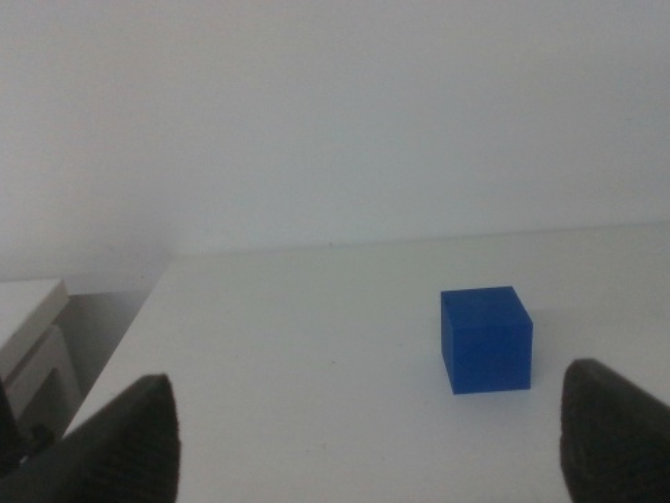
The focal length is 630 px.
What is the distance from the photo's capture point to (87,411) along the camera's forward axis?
0.450 m

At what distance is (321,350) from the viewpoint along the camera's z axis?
487 mm

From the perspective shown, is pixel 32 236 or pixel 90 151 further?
pixel 32 236

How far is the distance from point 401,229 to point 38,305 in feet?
1.165

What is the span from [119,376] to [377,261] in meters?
0.262

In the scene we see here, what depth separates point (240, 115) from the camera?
2.006 feet

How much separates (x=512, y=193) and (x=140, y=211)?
0.380m

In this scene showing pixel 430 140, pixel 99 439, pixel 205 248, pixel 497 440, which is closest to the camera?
pixel 99 439

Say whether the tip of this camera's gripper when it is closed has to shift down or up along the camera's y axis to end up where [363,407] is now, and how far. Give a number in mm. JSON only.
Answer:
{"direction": "down", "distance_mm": 72}

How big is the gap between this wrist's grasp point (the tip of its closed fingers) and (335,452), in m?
0.279

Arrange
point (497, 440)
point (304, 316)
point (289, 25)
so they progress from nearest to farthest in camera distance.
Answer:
point (497, 440), point (304, 316), point (289, 25)

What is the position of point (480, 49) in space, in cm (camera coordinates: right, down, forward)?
(13.4, -18.5, 57.9)

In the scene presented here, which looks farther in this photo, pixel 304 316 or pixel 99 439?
pixel 304 316

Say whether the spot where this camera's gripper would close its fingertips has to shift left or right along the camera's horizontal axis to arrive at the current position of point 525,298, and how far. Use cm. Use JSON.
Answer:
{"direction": "right", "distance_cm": 15.3}

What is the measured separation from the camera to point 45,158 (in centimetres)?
63.6

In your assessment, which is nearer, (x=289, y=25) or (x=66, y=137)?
(x=289, y=25)

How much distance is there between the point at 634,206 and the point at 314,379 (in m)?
0.392

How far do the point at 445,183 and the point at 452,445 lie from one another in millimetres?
318

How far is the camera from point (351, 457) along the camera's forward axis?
0.377 meters

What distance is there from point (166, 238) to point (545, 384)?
41.5cm

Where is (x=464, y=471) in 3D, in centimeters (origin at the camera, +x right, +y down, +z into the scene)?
(7.3, 12.5, 35.8)

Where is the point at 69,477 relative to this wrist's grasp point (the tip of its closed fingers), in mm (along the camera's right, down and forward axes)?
(-42, -2, -36)

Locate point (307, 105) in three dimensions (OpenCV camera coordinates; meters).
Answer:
(-0.026, -0.140, 0.606)

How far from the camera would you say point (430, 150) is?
620mm

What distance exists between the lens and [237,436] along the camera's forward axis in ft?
1.331

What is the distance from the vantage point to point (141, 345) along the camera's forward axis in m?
0.522

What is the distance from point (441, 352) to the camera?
464mm
